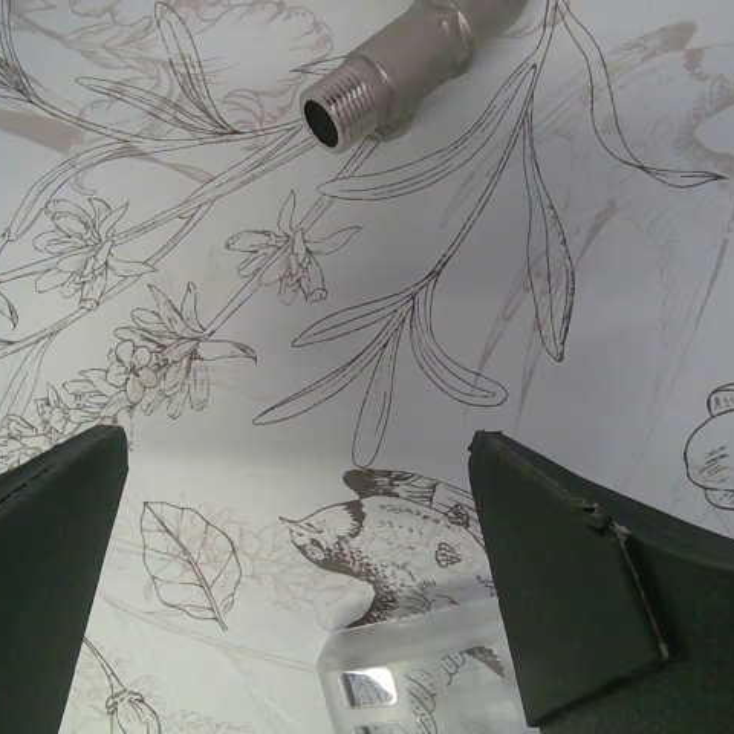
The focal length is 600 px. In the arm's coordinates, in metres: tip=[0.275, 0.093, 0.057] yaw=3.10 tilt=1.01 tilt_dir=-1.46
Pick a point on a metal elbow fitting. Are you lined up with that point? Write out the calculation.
Metal elbow fitting: pixel (370, 95)
Going straight down, the gripper lands at: (324, 441)
Error right in the image ≈ 0.021 m
Error up in the image ≈ 0.095 m
Image right, in the arm's axes = (cos(yaw), sin(yaw)) = (cos(3.10), sin(3.10)) = (-0.999, 0.042)
Image up, in the arm's axes = (-sin(yaw), cos(yaw)) = (-0.042, -0.999)
Move = error right · image right + error up · image up = 0.021 · (-0.999, 0.042) + 0.095 · (-0.042, -0.999) = (-0.025, -0.094) m
Target = tip + move = (0.275, 0.093) + (-0.025, -0.094) = (0.250, -0.001) m
Distance to move = √((-0.025)² + (-0.094)²) = 0.097 m
Lined up (within 0.02 m)? 0.097 ≥ 0.02, so no
